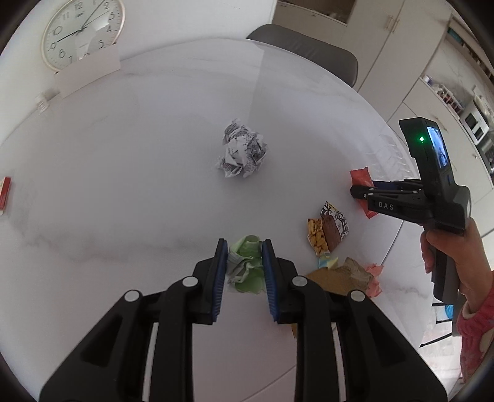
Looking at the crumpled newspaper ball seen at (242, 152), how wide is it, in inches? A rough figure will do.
approx. 2in
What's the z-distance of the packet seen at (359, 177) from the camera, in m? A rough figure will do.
approx. 0.23m
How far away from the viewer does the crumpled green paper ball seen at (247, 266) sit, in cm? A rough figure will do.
approx. 11cm
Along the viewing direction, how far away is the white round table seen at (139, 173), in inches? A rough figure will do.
approx. 8in
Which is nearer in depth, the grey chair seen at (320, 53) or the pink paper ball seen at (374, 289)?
the pink paper ball
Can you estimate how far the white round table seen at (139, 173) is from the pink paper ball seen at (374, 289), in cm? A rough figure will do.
approx. 32cm
